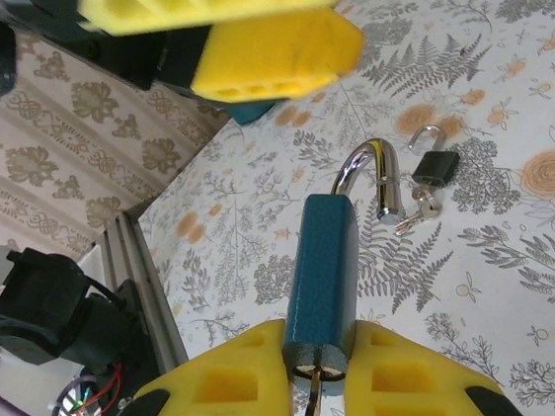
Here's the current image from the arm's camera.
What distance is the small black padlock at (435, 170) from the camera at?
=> I'd say 31.3 centimetres.
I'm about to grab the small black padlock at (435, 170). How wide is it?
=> Around 3.1 centimetres across.
